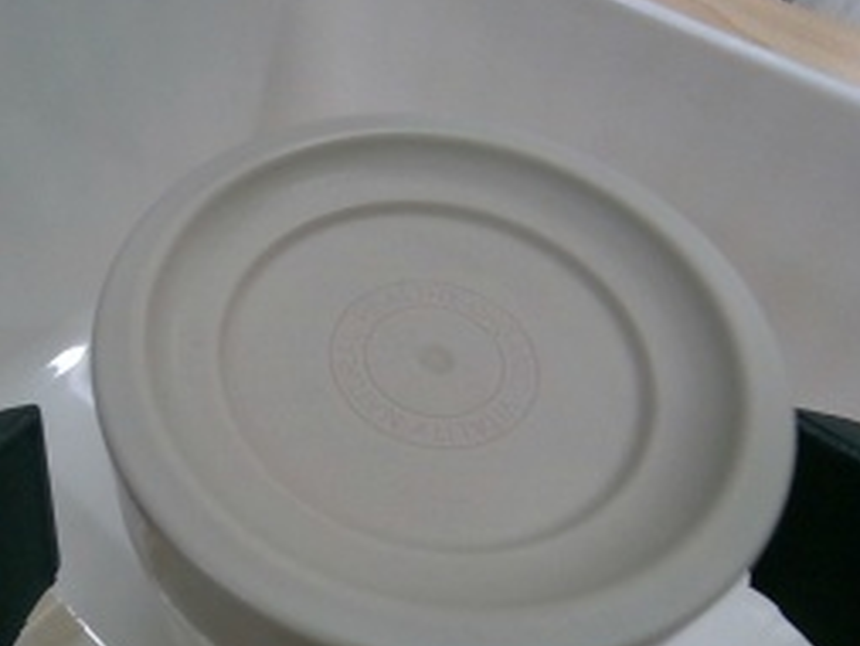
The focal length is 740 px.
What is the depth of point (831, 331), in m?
0.136
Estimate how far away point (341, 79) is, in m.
0.183
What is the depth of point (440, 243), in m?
0.099
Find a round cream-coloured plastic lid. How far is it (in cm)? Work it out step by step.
Pixel: (443, 409)
Endpoints: (96, 396), (783, 396)
Apparent size = 783 − 96 = 687 px
Real size ≈ 7.5 cm
Depth = focal length × real size ÷ apparent size = 740 × 7.5 ÷ 687 = 8.1 cm
